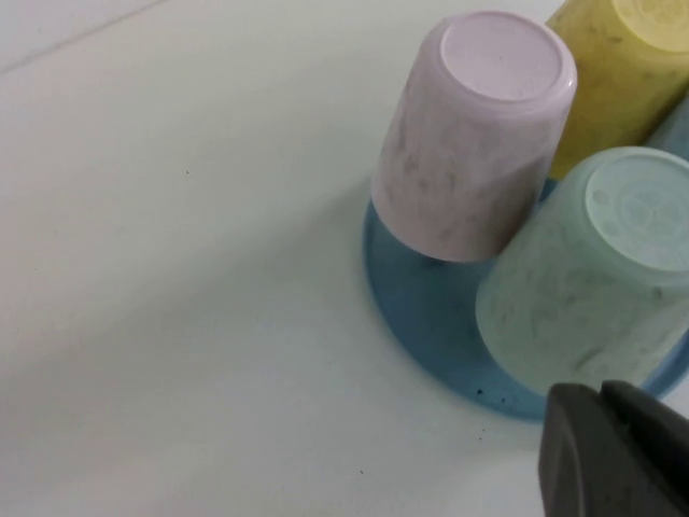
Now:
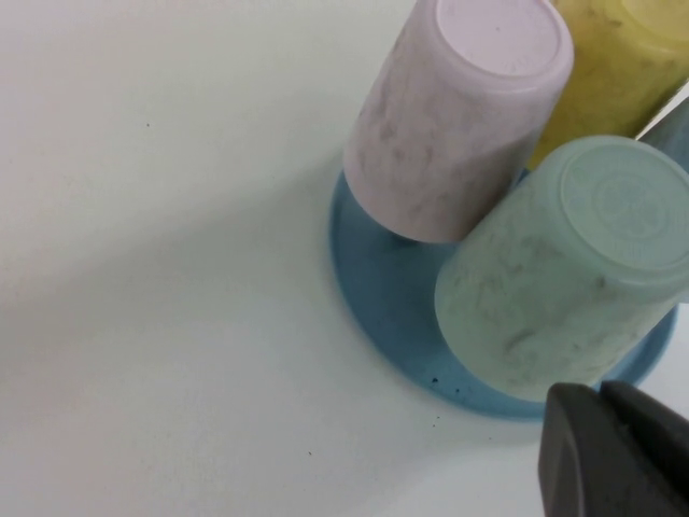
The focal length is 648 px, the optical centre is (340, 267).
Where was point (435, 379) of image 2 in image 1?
[480, 391]
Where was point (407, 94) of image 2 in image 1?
[424, 128]
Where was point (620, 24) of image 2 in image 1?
[621, 39]
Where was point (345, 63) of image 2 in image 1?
[364, 100]
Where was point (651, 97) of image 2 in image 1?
[658, 102]
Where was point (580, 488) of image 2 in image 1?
on the gripper
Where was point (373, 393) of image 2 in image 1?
[424, 411]
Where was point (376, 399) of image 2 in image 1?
[428, 416]
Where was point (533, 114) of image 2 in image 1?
[545, 133]
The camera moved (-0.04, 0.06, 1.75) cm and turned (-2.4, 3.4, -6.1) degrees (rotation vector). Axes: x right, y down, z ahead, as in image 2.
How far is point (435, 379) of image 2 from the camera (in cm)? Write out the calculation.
In image 1: (480, 391)
Lens distortion: small
With the camera's turn undone = (480, 391) rotated by (2.4, -3.4, 6.1) degrees = (427, 374)
Shift in x = 427 - 435 = -8 px, too small to triangulate
Estimated depth ≈ 32.6 cm
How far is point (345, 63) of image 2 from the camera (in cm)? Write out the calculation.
In image 1: (364, 100)
Lens distortion: small
With the camera's turn undone = (364, 100) rotated by (2.4, -3.4, 6.1) degrees = (345, 72)
Shift in y = 72 - 63 = 9 px, too small to triangulate
Estimated depth ≈ 42.2 cm
